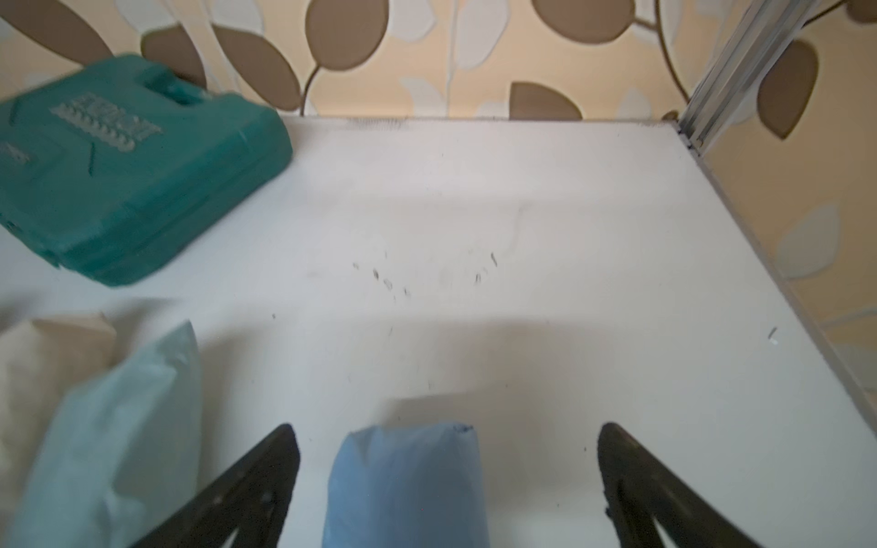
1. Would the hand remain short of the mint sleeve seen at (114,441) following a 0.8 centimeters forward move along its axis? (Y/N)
Y.
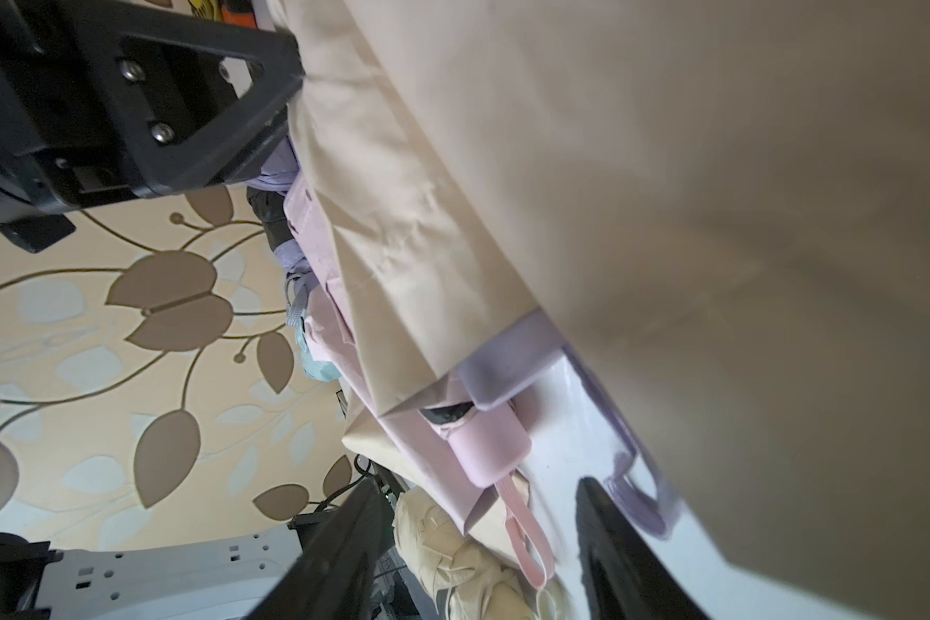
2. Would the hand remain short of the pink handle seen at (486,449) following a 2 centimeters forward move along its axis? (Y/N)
Y.
